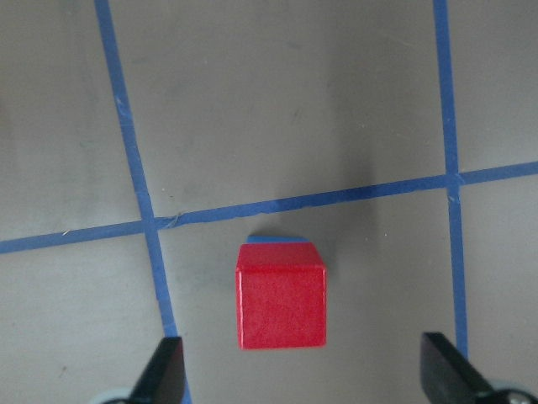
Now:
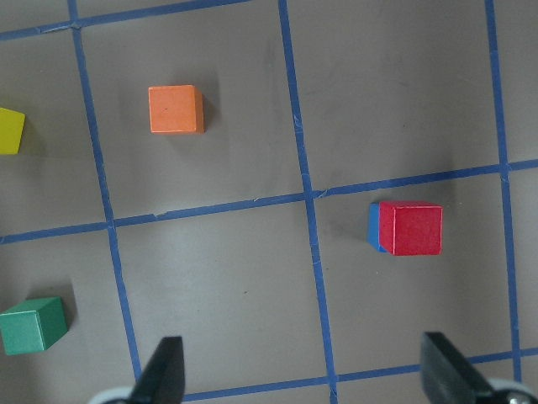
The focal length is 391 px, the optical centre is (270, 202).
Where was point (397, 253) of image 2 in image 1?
[247, 347]
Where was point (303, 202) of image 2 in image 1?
[141, 235]
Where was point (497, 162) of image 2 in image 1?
[442, 172]
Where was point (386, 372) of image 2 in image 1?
out of view
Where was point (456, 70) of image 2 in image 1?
[378, 22]
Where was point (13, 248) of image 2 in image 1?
out of view
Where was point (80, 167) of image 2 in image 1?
out of view
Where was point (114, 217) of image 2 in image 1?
out of view
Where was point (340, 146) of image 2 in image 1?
[195, 148]
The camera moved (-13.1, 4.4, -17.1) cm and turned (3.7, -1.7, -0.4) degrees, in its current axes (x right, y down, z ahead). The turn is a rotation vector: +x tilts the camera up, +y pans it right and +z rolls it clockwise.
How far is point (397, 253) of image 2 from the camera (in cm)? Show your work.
Same point in image 1: (247, 347)
Lens distortion: small
Corrected for the turn = (247, 347) rotated by (-3.7, 1.7, 0.4) degrees = (257, 376)
Parallax in x = 257 − 397 = -140 px
Pixels from centre = 257 − 270 = -13 px
Depth = (focal length × move right − pixels from centre × move ahead) ÷ parallax = (391 × (-13.1) − (-13) × (-17.1)) ÷ (-140) = (-5122.1 − 222.3) ÷ (-140) = -5344.4 ÷ (-140) = 38.2 cm
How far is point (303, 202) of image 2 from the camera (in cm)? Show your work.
Same point in image 1: (141, 235)
Lens distortion: small
Corrected for the turn = (141, 235) rotated by (-3.7, 1.7, 0.4) degrees = (153, 259)
Parallax in x = 153 − 303 = -150 px
Pixels from centre = 153 − 270 = -117 px
Depth = (focal length × move right − pixels from centre × move ahead) ÷ parallax = (391 × (-13.1) − (-117) × (-17.1)) ÷ (-150) = (-5122.1 − 2000.7) ÷ (-150) = -7122.8 ÷ (-150) = 47.5 cm
